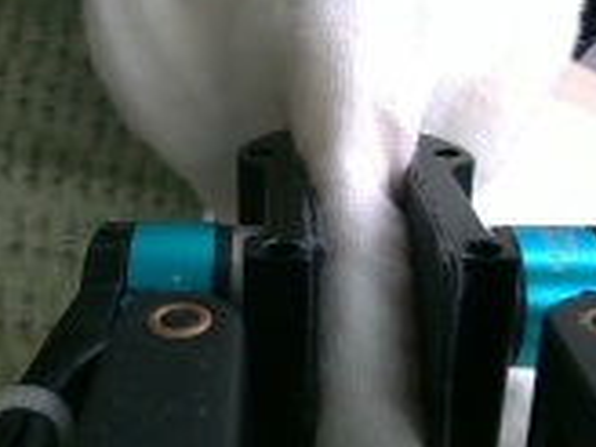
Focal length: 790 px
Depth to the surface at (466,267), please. Approximately 0.078 metres.
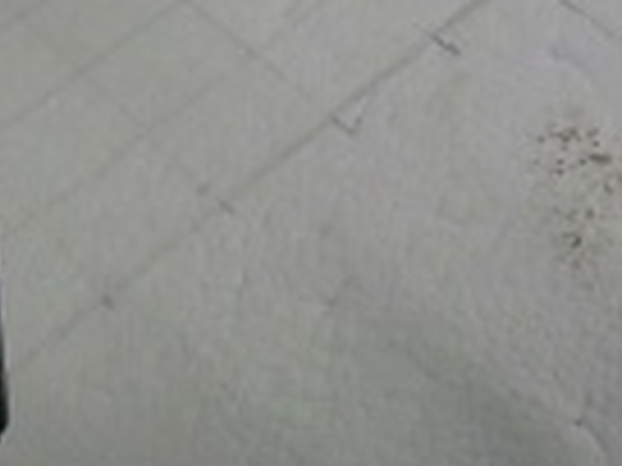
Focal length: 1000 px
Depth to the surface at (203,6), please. Approximately 0.180 metres.
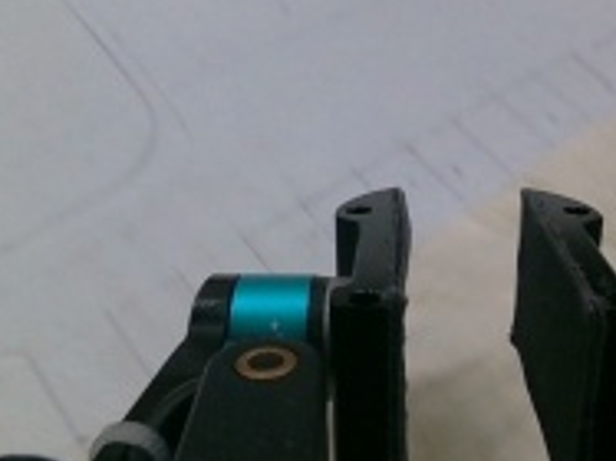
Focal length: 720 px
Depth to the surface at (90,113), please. Approximately 0.219 metres.
